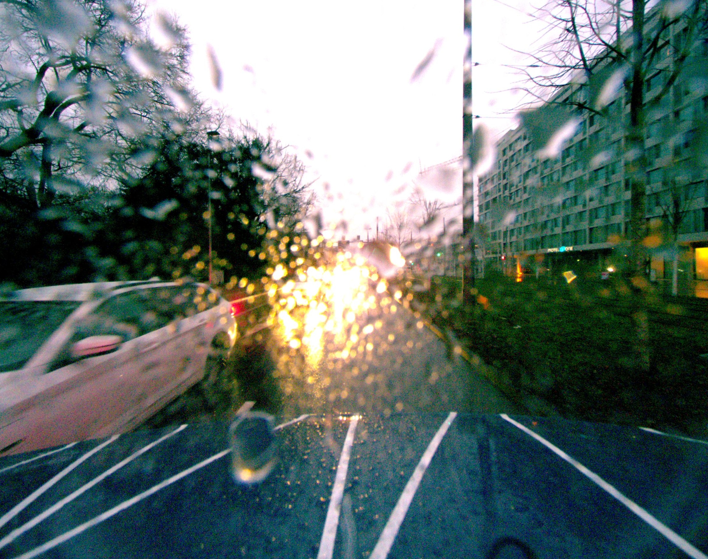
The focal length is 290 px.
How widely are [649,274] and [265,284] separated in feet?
120

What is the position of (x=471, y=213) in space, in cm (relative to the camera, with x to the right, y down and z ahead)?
(336, -189, 809)

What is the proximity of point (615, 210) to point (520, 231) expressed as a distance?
76.6 feet

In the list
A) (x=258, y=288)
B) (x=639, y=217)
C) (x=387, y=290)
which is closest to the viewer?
(x=387, y=290)

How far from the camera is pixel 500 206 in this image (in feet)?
245

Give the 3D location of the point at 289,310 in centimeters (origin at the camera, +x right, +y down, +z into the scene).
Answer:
(-293, 138, 1313)

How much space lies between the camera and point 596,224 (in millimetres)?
41743

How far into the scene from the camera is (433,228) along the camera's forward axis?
44.2ft

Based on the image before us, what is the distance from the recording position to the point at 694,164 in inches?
1154

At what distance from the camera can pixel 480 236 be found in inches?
1306

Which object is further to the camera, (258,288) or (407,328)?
(258,288)

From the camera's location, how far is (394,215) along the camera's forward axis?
2279 cm

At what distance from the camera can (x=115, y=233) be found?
34.6 ft

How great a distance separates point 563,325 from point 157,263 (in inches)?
600

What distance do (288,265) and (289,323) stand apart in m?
20.5

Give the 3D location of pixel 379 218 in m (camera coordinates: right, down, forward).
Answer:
(4.23, -10.32, 47.84)

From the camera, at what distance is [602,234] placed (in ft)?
134

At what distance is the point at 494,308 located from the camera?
10760 millimetres

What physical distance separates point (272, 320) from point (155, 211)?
8206 millimetres

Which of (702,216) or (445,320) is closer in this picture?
(445,320)

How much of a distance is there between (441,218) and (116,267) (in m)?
13.5

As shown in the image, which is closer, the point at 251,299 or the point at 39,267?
the point at 39,267

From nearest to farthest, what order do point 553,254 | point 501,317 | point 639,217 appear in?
point 501,317, point 639,217, point 553,254
